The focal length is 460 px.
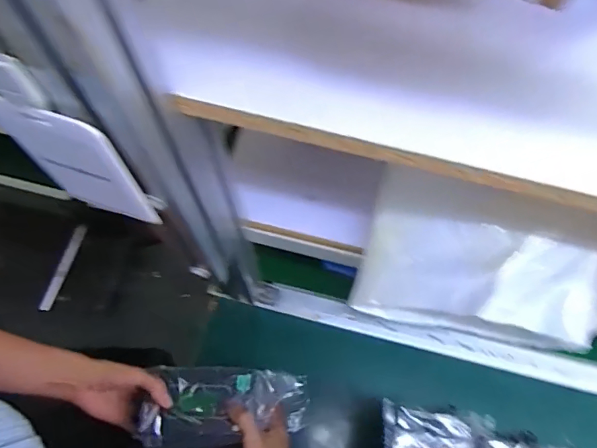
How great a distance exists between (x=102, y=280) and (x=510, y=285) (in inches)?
40.97

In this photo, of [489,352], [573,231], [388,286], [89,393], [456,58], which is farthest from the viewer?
[489,352]

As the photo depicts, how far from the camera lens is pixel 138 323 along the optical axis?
1193mm

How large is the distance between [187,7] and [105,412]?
0.476 m

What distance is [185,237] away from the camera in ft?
1.368

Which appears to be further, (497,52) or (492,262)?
(492,262)

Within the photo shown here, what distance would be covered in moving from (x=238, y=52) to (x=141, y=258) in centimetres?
126.7

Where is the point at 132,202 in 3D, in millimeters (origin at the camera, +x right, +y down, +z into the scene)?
(-108, -13, 311)

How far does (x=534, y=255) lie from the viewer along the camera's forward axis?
37.5 centimetres

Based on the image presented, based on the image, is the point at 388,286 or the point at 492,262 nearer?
the point at 492,262

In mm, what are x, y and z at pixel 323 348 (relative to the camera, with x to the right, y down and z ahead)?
(46, 224, 802)

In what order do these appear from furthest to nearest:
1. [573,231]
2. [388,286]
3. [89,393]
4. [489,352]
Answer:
[489,352] > [89,393] > [388,286] > [573,231]

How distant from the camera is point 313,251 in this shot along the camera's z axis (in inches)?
21.80

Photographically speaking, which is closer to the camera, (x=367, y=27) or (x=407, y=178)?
(x=367, y=27)

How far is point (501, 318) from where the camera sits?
0.368 metres

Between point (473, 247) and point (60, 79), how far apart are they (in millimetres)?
328

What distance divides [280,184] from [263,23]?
26.9cm

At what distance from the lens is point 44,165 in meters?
0.293

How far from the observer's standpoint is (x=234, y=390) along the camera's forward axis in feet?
1.808

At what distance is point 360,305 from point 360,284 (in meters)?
0.021

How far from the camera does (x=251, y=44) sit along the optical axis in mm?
291

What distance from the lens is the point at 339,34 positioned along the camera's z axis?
0.297 meters

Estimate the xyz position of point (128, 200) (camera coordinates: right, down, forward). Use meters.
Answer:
(-0.110, -0.014, 0.309)
